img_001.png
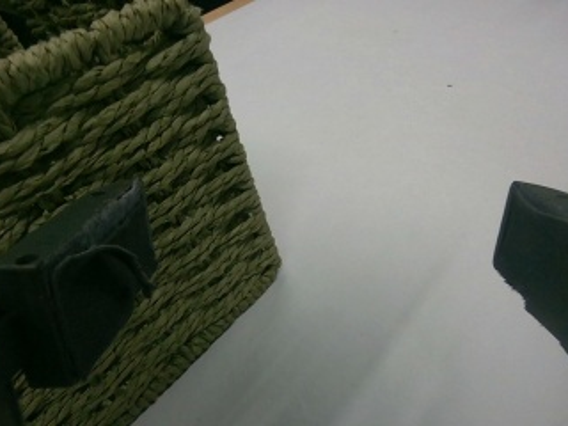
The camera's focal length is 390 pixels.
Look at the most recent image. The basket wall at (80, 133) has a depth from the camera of 0.095 m.
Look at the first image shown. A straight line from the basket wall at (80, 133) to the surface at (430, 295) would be 0.137 m long.
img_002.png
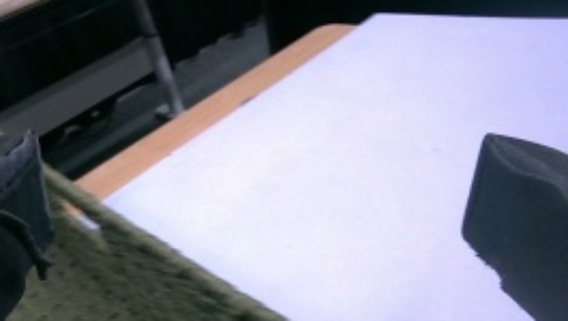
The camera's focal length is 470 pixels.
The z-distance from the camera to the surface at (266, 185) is 0.411 m.
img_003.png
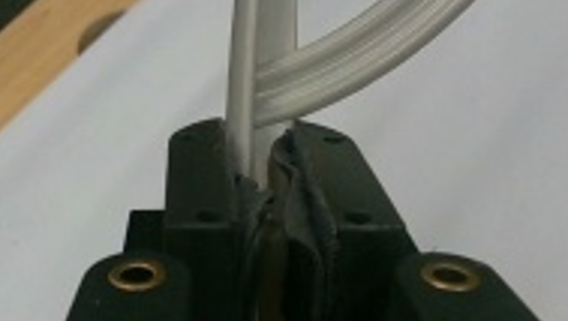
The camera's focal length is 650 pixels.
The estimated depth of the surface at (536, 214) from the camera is 0.269 m.
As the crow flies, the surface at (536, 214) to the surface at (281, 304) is 0.200 m.
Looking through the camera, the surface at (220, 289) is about 0.084 m away.
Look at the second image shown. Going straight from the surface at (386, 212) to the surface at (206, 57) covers 2.355 m.
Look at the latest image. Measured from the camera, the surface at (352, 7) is 0.359 m away.
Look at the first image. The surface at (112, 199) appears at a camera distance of 0.080 m.
